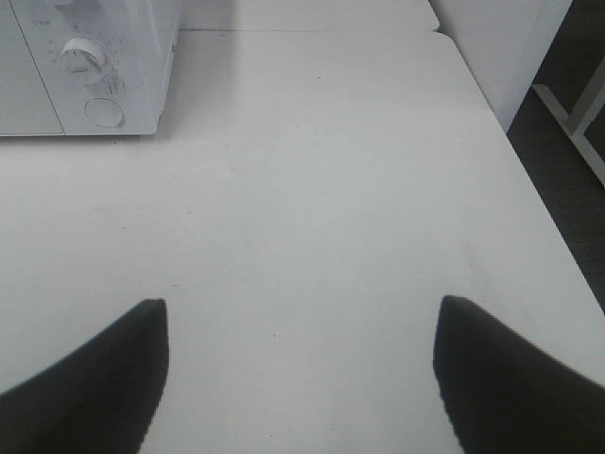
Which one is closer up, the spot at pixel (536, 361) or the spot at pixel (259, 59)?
That would be the spot at pixel (536, 361).
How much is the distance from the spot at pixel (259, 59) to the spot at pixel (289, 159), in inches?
I get 8 in.
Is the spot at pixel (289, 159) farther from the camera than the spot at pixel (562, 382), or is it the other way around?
The spot at pixel (289, 159) lies farther out.
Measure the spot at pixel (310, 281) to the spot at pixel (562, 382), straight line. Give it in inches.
My estimate is 13 in.
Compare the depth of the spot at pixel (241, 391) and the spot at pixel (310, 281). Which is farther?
The spot at pixel (310, 281) lies farther out.
